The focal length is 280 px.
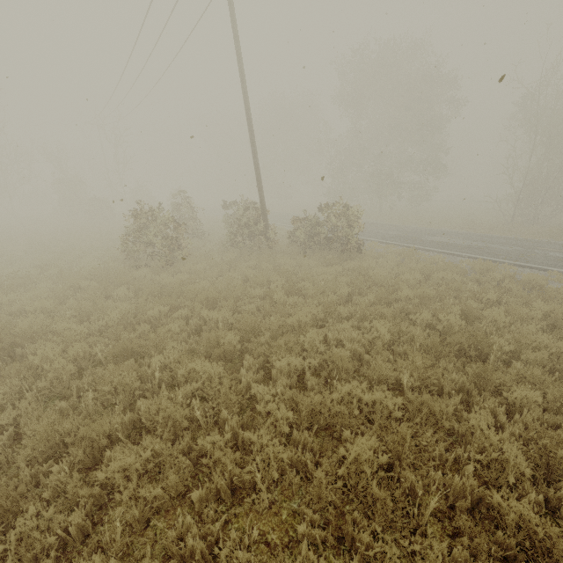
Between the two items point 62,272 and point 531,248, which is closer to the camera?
point 62,272

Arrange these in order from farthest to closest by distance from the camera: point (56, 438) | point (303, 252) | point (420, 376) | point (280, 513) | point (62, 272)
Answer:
point (303, 252) > point (62, 272) > point (420, 376) > point (56, 438) > point (280, 513)

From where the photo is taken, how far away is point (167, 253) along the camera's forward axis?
11.5 metres

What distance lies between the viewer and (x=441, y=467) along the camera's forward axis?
384cm

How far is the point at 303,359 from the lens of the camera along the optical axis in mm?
6121

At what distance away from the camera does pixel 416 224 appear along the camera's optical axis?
24.7 meters

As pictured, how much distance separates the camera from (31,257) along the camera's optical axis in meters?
14.2

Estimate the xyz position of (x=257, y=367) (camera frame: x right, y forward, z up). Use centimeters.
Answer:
(-49, 568, -173)

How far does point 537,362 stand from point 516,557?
4.07 meters

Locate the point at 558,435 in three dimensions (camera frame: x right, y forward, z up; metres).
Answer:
(3.78, 3.85, -2.10)

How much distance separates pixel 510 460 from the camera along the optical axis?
3.35 meters

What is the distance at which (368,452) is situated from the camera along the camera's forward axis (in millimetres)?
3350

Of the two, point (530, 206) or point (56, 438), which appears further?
point (530, 206)

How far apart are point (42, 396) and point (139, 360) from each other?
1.65 m

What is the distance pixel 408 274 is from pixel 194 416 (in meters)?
8.31

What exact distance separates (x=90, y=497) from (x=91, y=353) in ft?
11.9

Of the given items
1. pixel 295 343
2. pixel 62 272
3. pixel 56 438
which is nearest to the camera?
pixel 56 438

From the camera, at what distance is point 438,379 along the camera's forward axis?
16.9 ft

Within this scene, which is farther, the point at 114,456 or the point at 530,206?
the point at 530,206

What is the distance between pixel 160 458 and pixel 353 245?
11.5m

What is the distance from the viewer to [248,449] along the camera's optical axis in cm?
404

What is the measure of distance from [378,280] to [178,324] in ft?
21.9
